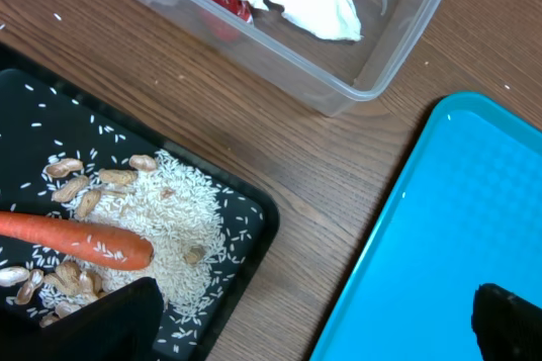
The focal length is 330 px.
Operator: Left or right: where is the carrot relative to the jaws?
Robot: left
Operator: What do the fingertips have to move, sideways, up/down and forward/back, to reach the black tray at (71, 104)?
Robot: left by 20.8 centimeters; up by 0.9 centimeters; forward by 20.2 centimeters
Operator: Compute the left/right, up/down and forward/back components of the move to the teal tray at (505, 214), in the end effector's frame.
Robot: right by 19.9 centimeters; down by 11.5 centimeters; forward by 22.8 centimeters
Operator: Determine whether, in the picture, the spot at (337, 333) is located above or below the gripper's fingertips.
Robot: below
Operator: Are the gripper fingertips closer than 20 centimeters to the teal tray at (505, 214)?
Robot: nope
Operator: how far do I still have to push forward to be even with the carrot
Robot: approx. 13.4 centimeters
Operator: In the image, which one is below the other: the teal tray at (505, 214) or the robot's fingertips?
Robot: the robot's fingertips
